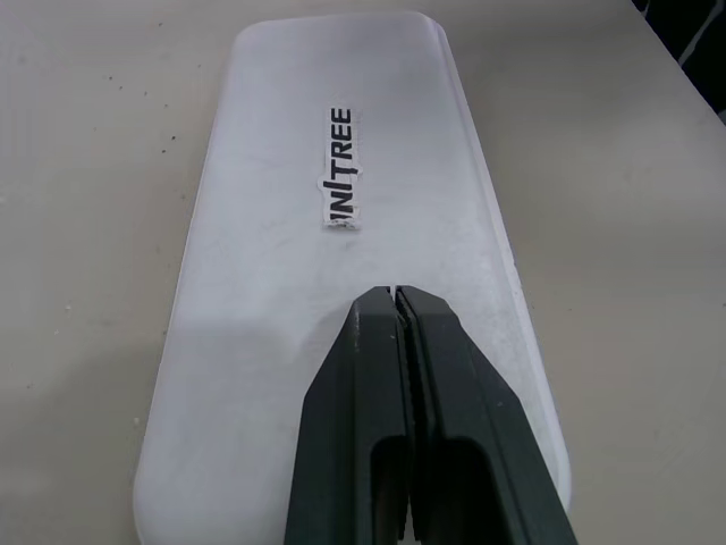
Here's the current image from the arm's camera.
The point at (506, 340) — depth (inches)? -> ~3.7 inches
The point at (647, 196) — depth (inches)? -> ~6.0 inches
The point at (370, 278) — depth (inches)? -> ~4.1 inches
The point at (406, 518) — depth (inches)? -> ~2.6 inches
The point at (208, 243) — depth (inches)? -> ~4.4 inches
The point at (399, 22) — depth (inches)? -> ~6.3 inches
